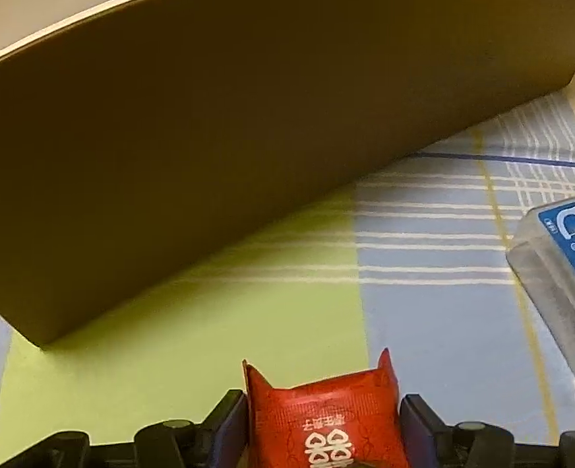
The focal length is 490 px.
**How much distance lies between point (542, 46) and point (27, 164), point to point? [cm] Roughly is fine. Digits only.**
24

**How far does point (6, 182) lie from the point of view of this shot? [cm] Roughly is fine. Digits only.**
11

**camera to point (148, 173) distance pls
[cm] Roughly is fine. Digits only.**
15

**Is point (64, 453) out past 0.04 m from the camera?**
yep

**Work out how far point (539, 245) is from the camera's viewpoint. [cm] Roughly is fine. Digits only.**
18

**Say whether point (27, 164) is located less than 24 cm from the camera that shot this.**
yep

